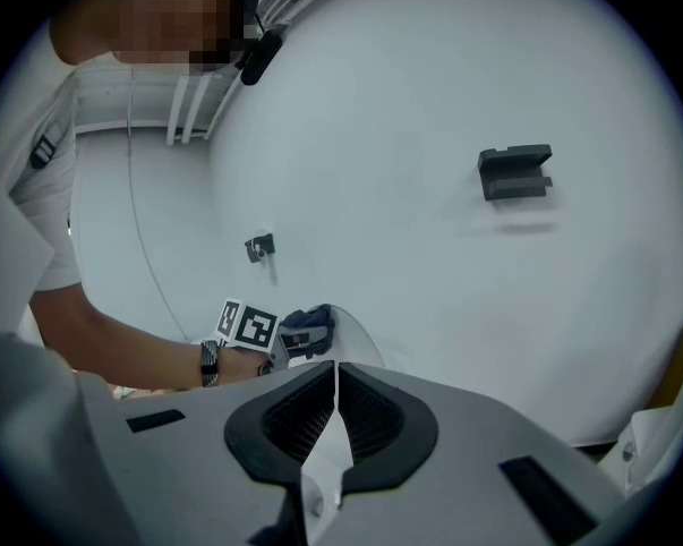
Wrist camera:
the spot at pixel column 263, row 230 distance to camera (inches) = 35
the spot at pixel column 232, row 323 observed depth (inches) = 8
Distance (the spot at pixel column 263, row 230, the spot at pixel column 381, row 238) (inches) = 27
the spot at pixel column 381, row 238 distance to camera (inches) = 21
